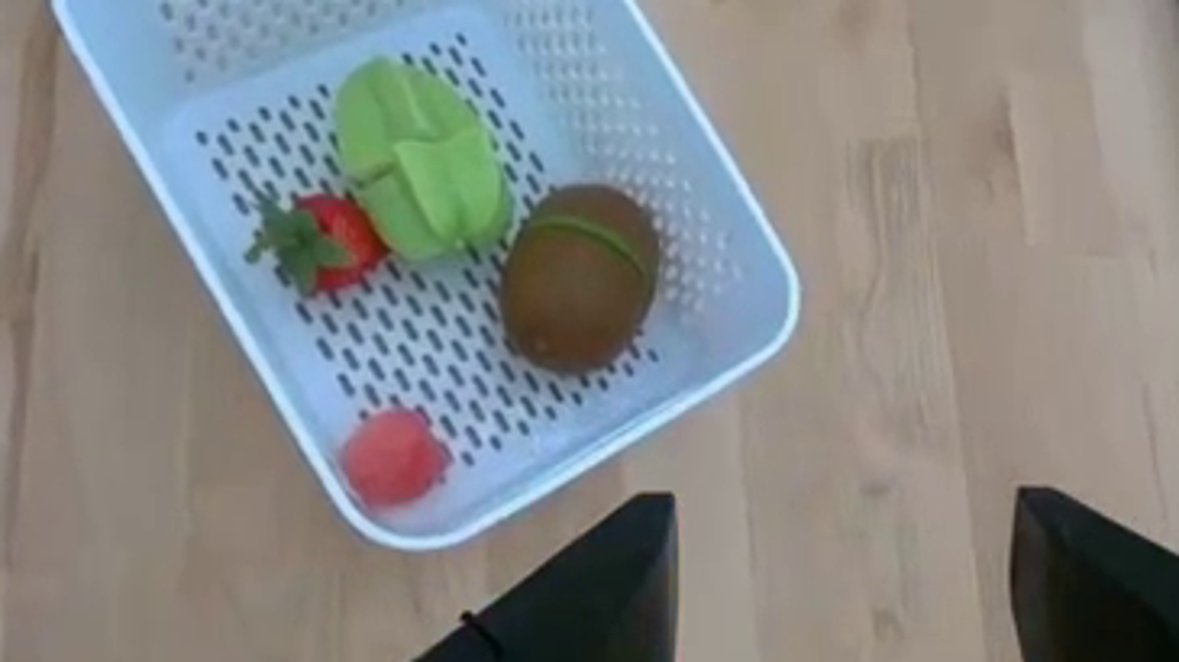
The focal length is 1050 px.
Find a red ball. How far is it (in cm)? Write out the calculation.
Pixel: (395, 460)
Endpoints: (366, 420), (417, 495)
Span in the image = √((417 - 366)² + (495 - 420)²) = 91 px
Actual span ≈ 2.8 cm
Depth = focal length × actual span / span in the image = 1050 × 2.8 / 91 = 32.3 cm
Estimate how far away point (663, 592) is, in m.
0.091
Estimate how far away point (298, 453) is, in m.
0.339
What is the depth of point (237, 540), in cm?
32.7
